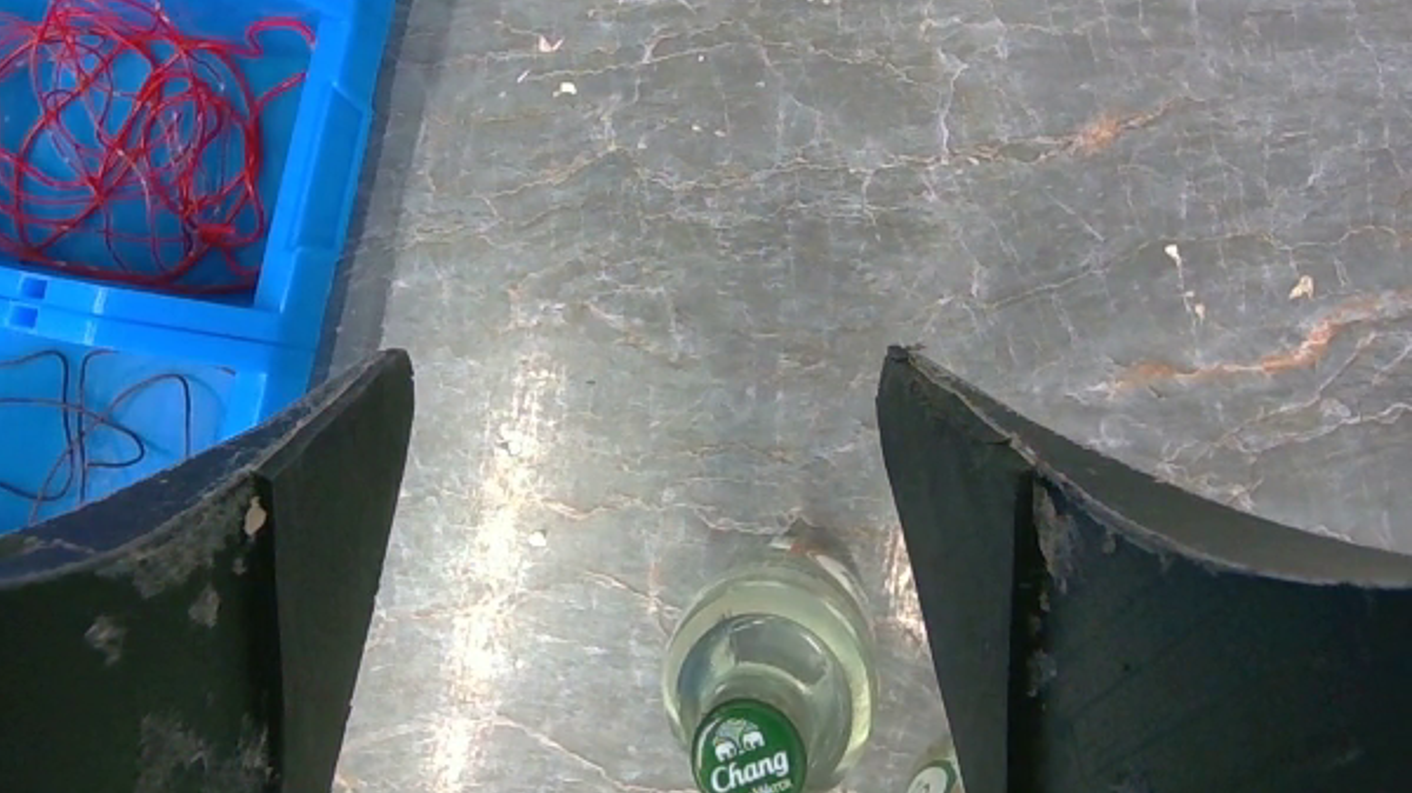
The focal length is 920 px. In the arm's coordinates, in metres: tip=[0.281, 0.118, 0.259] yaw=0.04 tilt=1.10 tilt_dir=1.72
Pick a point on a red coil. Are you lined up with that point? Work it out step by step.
Red coil: pixel (107, 121)
Going straight down, the gripper lands at: (768, 421)
Error right in the image: about -0.333 m
Error up in the image: about 0.158 m
Image right, in the arm's axes = (cos(yaw), sin(yaw)) = (cos(0.04), sin(0.04)) = (0.999, 0.040)
Image up, in the arm's axes = (-sin(yaw), cos(yaw)) = (-0.040, 0.999)
Move = error right * image right + error up * image up = -0.333 * (0.999, 0.040) + 0.158 * (-0.040, 0.999) = (-0.339, 0.145) m
Target = tip + move = (0.281, 0.118) + (-0.339, 0.145) = (-0.058, 0.263) m
Distance to move = sqrt((-0.339)^2 + 0.145^2) = 0.369 m
Lined up (within 0.02 m)? 0.369 >= 0.02, so no
